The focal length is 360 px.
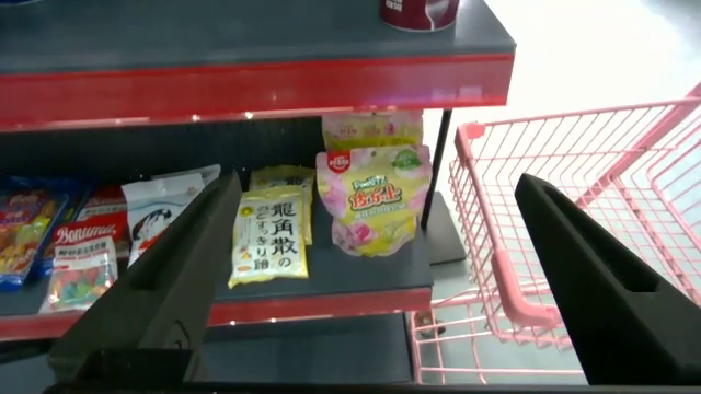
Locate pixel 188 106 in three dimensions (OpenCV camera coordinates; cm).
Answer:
(-11.7, -6.7, 26.5)

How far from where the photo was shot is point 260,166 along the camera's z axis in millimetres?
742

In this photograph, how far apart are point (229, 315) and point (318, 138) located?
355 millimetres

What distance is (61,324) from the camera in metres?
0.58

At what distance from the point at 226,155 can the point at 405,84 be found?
536 millimetres

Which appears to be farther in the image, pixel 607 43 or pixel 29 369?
pixel 607 43

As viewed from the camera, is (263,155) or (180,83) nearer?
(180,83)

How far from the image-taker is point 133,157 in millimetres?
710

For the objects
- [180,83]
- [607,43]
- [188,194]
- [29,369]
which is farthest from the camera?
[607,43]

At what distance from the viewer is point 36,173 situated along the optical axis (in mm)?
721

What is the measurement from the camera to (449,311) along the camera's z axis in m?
1.04

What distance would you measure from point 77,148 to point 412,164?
2.083 ft

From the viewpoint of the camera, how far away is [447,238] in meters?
1.15

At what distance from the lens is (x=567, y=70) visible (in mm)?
1669

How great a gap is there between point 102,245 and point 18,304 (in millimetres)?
154

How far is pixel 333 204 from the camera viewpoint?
54.6 cm

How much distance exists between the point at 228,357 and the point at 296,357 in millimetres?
170

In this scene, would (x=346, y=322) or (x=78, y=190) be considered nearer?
(x=78, y=190)

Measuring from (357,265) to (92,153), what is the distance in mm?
557

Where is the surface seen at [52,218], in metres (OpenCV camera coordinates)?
(-0.537, 0.038, 0.654)

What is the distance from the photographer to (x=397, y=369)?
88.7cm

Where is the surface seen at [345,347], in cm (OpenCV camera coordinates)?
(-0.5, 38.4, 91.9)

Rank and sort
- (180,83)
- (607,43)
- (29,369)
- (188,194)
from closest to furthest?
(180,83) < (188,194) < (29,369) < (607,43)
